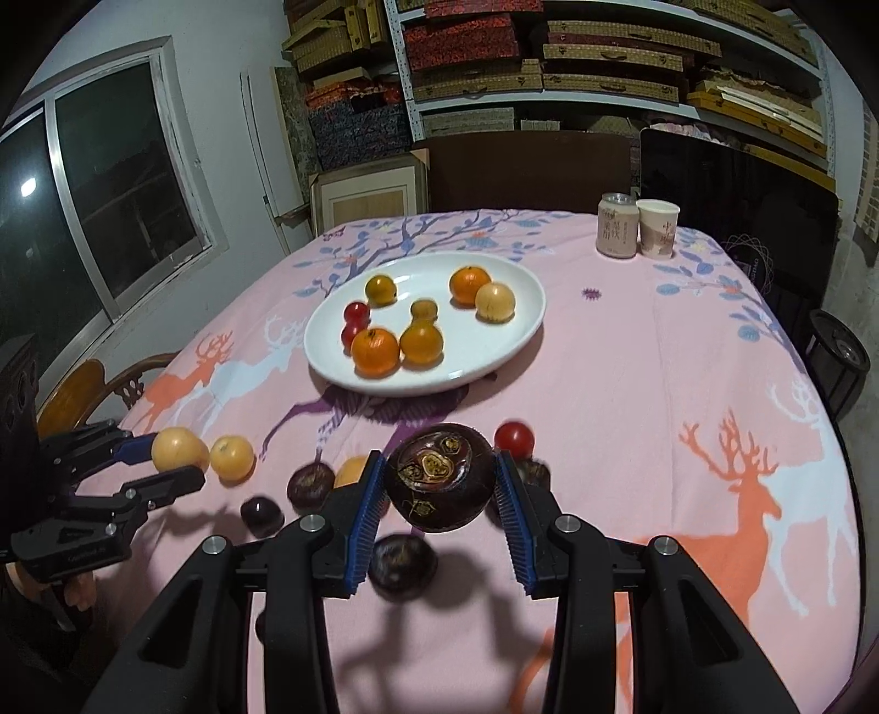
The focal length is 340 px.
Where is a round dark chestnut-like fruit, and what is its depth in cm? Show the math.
Location: (440, 472)
Endpoints: (394, 505), (492, 449)
Size in pixels = √((492 − 394)² + (505 − 449)²) = 113 px
Real size ≈ 3.9 cm
Depth = focal length × real size ÷ size in pixels = 340 × 3.9 ÷ 113 = 11.7 cm
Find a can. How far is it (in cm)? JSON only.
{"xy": [618, 209], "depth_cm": 39.6}
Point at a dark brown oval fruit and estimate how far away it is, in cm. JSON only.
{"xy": [309, 484], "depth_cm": 22.2}
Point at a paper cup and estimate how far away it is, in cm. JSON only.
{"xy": [657, 221], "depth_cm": 38.6}
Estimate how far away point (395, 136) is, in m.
1.284
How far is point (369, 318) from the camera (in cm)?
38.6
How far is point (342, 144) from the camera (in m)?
1.381
